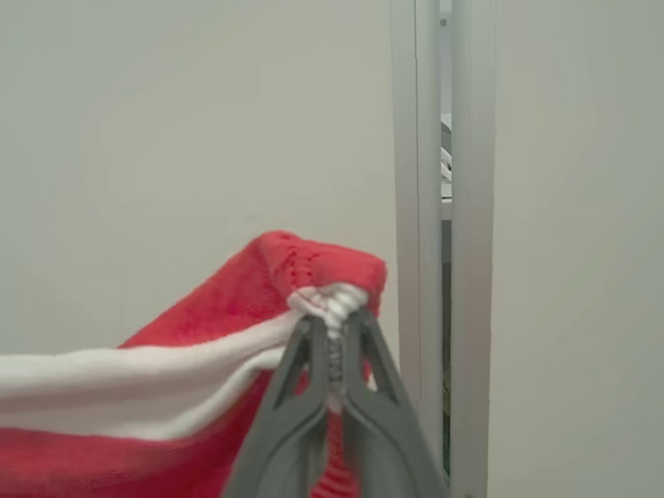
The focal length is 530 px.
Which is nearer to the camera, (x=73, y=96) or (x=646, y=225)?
(x=646, y=225)

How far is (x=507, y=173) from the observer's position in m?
0.377

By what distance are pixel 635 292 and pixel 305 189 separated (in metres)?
0.256

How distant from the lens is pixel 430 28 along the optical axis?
374 mm

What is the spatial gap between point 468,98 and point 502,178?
0.061 meters

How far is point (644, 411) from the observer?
0.384 m

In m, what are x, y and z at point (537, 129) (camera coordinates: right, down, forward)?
(0.143, -0.083, 0.370)

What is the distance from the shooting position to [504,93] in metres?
0.371

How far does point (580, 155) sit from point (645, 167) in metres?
0.045

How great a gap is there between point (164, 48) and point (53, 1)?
104 millimetres

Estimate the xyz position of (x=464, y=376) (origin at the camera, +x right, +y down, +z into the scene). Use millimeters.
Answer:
(104, 102, 411)

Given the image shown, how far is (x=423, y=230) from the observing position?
15.55 inches

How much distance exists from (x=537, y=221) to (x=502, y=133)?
6.7 centimetres

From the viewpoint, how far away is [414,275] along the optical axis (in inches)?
15.72

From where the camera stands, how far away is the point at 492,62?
36.1 cm

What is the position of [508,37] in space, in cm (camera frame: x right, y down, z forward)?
(12.1, -14.4, 36.7)

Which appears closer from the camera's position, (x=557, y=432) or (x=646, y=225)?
(x=646, y=225)

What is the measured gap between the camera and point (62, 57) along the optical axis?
0.438 metres

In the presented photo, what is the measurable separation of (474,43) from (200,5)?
20.6 cm

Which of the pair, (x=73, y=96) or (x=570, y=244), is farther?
(x=73, y=96)

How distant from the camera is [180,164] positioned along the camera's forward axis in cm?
43.1
